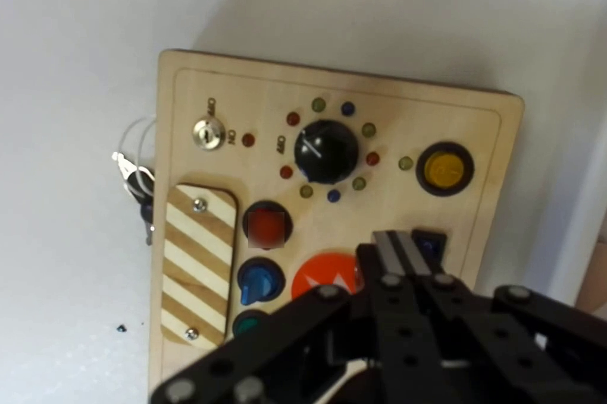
### Determine whether the blue knob @ x=260, y=281 is wider than 1 cm.
Yes.

### Determine whether the black dial @ x=326, y=152 is wider than 1 cm.
Yes.

### Taking depth into account, what's the distance between the red button @ x=266, y=226 and the round yellow button @ x=444, y=169?
7.9 cm.

